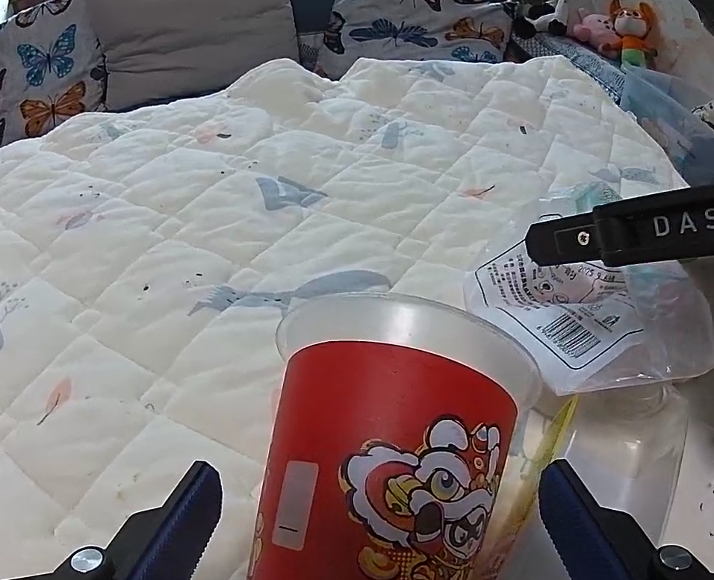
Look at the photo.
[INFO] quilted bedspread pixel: (x=229, y=172)
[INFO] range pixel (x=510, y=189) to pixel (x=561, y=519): 27 cm.
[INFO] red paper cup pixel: (x=379, y=546)
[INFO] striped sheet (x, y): No striped sheet in view.
